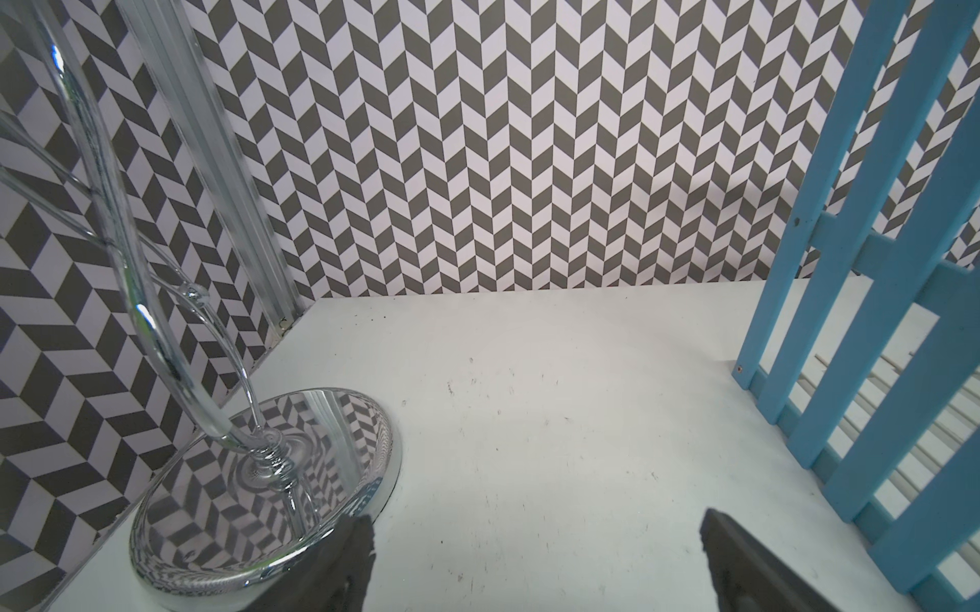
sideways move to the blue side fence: Right: 206mm.
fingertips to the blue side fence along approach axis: 47mm.
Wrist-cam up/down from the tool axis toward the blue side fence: Down.
